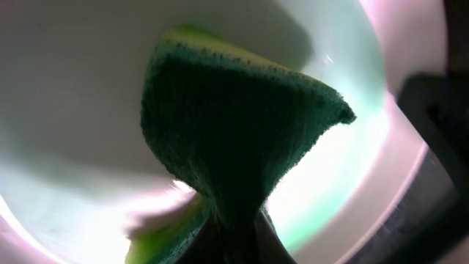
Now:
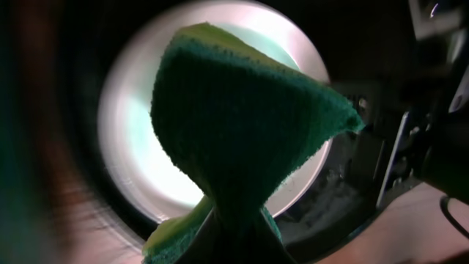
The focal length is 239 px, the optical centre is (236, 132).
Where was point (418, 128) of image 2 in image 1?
moved
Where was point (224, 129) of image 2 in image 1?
moved
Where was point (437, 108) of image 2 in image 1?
moved
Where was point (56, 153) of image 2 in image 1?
out of view
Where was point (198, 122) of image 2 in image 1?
moved
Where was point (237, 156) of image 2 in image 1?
moved
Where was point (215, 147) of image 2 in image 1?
moved
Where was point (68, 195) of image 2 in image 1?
out of view
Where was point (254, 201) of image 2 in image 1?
on the gripper
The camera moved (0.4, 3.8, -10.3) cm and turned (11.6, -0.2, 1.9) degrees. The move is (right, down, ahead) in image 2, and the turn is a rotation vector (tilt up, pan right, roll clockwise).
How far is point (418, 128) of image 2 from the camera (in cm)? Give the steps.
Same point in image 1: it moved, so can't triangulate
Depth: about 13.0 cm
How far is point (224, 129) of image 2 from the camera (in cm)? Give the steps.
Same point in image 1: it moved, so can't triangulate
Depth: about 7.8 cm
